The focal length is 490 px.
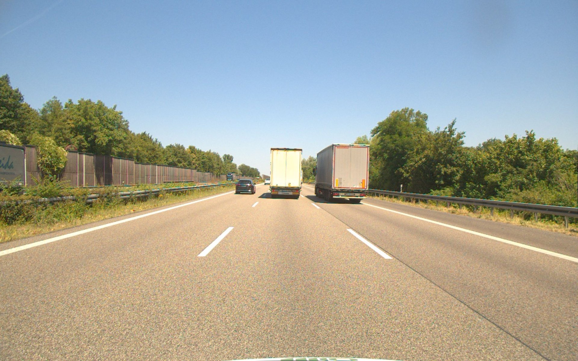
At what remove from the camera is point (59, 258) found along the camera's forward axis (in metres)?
9.24

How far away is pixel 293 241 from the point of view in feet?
39.9

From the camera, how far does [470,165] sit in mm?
33220

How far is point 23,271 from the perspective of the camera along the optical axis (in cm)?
799

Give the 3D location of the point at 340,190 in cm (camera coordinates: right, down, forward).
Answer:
(317, 82, 3278)

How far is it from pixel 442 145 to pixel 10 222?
1293 inches

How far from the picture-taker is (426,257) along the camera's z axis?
9770 mm

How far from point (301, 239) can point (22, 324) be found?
26.3 ft

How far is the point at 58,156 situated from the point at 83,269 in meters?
55.5

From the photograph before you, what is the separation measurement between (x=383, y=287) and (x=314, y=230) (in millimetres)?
7765

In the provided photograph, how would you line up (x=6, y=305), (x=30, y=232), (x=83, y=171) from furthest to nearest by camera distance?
(x=83, y=171)
(x=30, y=232)
(x=6, y=305)

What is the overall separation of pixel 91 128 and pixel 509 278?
74.4m

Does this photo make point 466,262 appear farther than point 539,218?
No

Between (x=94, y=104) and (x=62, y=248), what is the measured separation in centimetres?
7198

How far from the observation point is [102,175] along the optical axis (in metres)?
77.5

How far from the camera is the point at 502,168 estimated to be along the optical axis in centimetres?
2926

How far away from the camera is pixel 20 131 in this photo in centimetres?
5817

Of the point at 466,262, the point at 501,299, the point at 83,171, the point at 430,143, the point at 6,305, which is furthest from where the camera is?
the point at 83,171

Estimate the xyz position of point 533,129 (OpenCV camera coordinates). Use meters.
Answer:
(13.91, -2.67, 28.24)

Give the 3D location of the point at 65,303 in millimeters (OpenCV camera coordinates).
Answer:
(-2788, 1466, 5935)

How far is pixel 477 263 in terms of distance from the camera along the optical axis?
9.15 m

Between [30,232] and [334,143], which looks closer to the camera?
[30,232]

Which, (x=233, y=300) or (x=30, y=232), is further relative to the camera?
(x=30, y=232)
